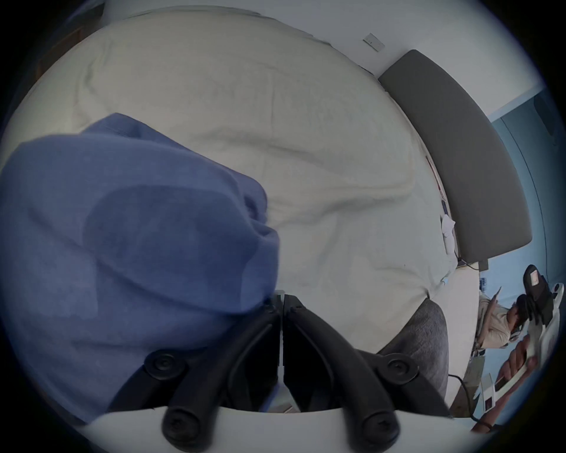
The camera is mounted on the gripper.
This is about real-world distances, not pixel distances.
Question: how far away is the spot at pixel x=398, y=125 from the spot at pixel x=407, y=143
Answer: around 95 millimetres

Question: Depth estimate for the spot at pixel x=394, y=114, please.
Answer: around 496 millimetres

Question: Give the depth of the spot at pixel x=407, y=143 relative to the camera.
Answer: around 405 millimetres

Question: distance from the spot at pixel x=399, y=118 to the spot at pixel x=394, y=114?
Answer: around 62 millimetres

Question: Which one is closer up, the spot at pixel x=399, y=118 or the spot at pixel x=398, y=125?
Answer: the spot at pixel x=398, y=125

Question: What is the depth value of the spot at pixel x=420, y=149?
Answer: around 539 millimetres

